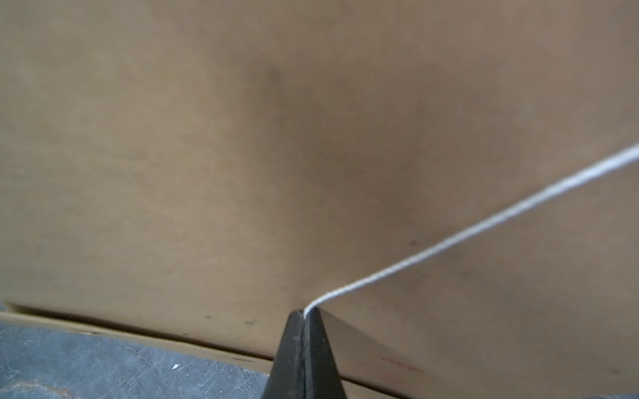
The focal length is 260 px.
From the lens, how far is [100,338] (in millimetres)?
303

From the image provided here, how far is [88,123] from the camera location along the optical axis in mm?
42

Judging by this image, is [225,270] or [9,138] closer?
[9,138]

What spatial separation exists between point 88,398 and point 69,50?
1.237 feet

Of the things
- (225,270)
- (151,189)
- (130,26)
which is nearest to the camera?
(130,26)

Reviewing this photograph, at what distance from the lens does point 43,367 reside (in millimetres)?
276

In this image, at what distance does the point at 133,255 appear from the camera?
7.3cm

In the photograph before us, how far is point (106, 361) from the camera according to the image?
29.0cm

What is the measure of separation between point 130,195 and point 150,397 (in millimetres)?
329

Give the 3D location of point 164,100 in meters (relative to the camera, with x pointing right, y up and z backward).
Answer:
(-0.025, 0.015, -0.040)

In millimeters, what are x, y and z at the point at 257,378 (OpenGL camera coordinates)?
(-73, -192, -305)

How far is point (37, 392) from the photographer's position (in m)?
0.262

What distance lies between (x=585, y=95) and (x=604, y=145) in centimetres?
1.1

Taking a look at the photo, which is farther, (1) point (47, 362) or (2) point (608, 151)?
(1) point (47, 362)

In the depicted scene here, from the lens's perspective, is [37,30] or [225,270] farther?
[225,270]

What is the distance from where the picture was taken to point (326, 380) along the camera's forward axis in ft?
0.226

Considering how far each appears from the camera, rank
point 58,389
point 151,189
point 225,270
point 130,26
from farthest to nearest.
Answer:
point 58,389 > point 225,270 > point 151,189 > point 130,26

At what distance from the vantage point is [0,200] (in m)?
0.056

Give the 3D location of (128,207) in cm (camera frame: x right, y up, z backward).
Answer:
(-4.4, -0.2, -5.7)

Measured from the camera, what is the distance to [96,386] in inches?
10.79

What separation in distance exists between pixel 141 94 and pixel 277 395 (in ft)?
0.220

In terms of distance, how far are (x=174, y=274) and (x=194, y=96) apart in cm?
6.1

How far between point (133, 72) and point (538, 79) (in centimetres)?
5.9
